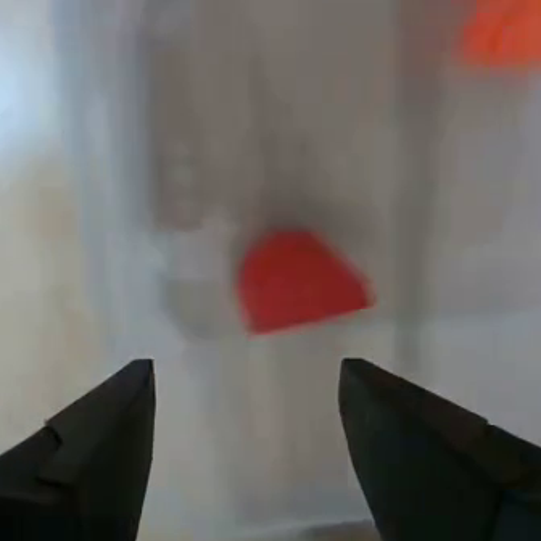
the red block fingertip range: 8.7 centimeters
